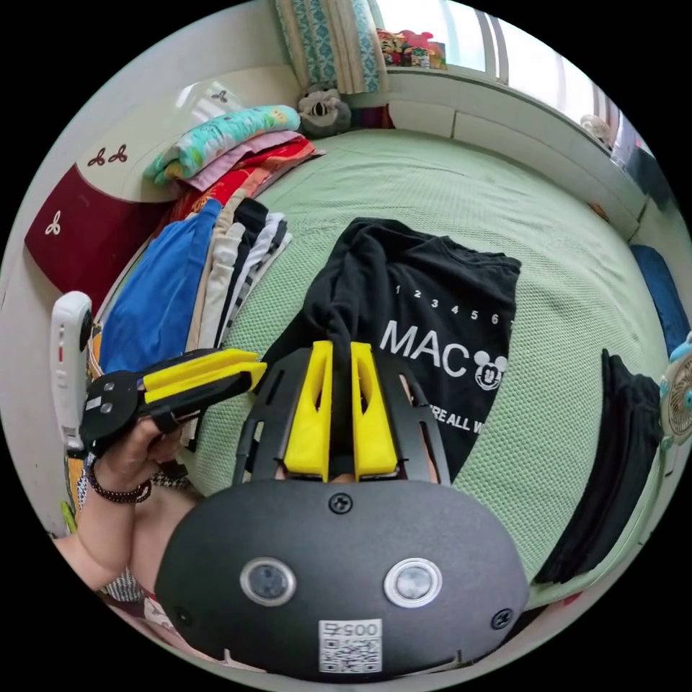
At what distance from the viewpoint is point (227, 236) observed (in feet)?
0.693

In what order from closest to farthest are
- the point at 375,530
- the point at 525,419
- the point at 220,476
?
the point at 375,530 < the point at 525,419 < the point at 220,476

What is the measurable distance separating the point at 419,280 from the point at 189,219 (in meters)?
0.406

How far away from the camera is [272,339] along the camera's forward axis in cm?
27.1

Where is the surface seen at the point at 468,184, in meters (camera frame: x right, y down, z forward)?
(0.348, -0.483, 0.408)

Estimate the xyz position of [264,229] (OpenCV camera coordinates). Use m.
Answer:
(-0.137, -0.197, 0.279)

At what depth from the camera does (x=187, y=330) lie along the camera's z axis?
0.706 ft

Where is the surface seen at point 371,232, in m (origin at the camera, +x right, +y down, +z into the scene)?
(0.034, -0.178, 0.273)

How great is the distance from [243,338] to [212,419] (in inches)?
5.11

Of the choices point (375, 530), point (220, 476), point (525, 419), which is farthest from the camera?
point (220, 476)

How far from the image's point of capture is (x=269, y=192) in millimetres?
494

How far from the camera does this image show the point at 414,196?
37.1cm

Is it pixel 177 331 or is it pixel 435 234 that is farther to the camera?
pixel 435 234

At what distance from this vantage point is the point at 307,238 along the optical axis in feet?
1.132

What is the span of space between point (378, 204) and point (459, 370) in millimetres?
374

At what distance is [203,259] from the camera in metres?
0.208

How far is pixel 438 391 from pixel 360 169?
2.179ft

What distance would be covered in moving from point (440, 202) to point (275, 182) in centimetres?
54.4

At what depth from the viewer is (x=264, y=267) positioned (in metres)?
0.316

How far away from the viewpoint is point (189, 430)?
218 millimetres

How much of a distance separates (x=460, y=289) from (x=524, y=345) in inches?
4.84

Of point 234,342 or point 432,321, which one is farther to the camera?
point 234,342
